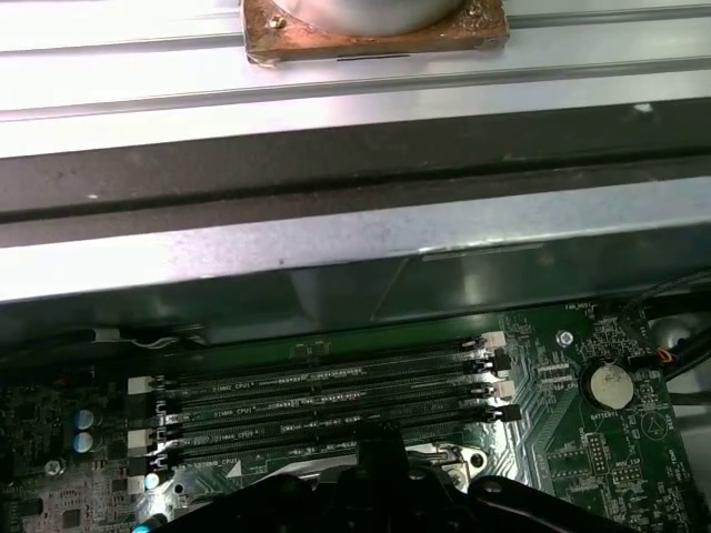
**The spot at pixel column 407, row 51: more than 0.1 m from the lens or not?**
yes

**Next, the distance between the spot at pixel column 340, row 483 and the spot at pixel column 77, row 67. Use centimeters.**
27.1

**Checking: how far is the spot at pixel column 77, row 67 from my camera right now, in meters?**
0.250

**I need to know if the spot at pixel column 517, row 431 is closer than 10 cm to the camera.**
no

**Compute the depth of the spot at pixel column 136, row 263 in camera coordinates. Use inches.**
2.1

